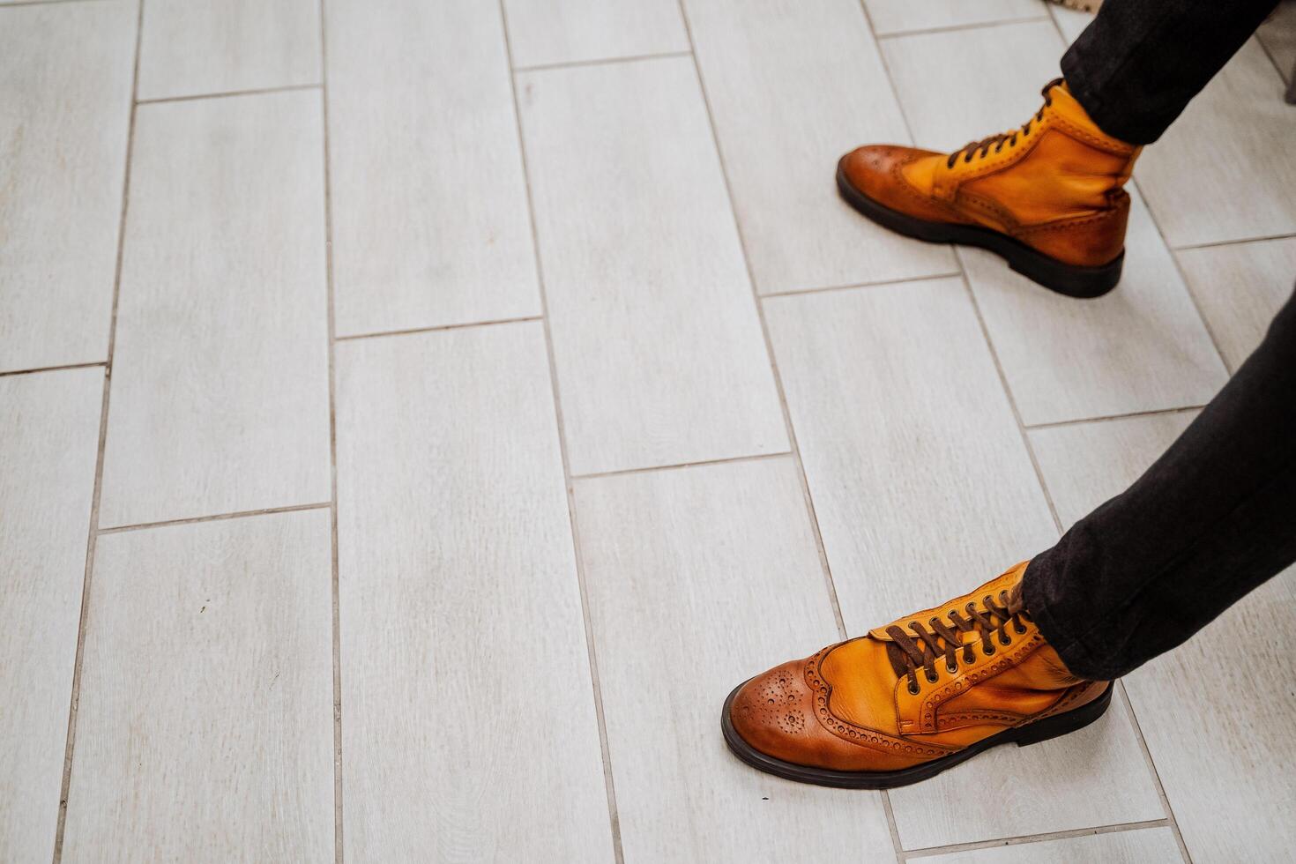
Q: Relative to the black rubber sole at pixel column 919, row 770, how far back does the white floor tile at pixel column 220, row 314 sit?
A: 25 centimeters
Q: Depth reading at the wood-grain tile at pixel column 937, row 527?
A: 125 centimeters
Q: What's the depth to the tan leather brogue boot at pixel column 912, row 695?
A: 109 centimeters
Q: Which of the surface at column 193, row 267 or the surface at column 46, row 630 is the shorter distance from the camera?
A: the surface at column 46, row 630
Q: Check: the surface at column 633, row 403 nearer than 300 centimeters to camera? True or false?
A: true
Q: How far does the surface at column 500, row 474 lie from the point of view of this shot?
A: 127 centimeters
Q: what's the real distance the tan leather brogue boot at pixel column 912, row 695 to the wood-grain tile at pixel column 937, row 527
A: 20 centimeters
